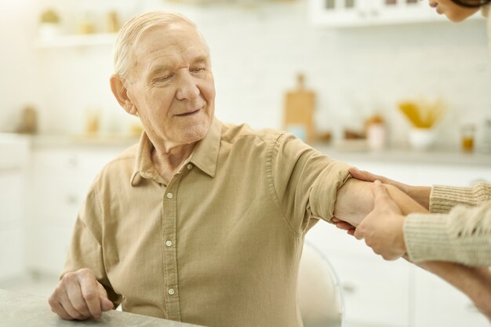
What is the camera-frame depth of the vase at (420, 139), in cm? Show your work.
Edge pixels: (408, 138), (435, 138)
Real size across the line of sight ≈ 16.4 cm
Size in the image = 435 − 408 = 27 px
Focal length ≈ 570 px
Depth = focal length × real size / size in the image = 570 × 16.4 / 27 = 346.2 cm
